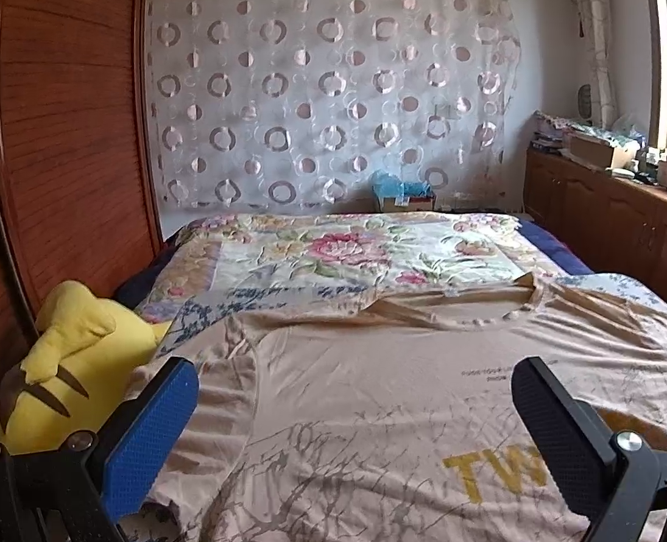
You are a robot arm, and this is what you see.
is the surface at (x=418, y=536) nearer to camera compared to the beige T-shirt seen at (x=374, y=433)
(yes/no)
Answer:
Yes
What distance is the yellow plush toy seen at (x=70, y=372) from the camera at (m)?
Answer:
About 0.431m
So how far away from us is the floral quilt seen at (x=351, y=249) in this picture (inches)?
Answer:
About 49.1in
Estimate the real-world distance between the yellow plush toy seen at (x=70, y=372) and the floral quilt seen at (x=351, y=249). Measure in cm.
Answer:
About 95.1cm
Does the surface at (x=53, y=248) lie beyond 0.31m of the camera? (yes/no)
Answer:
Yes
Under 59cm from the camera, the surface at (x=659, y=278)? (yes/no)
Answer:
No
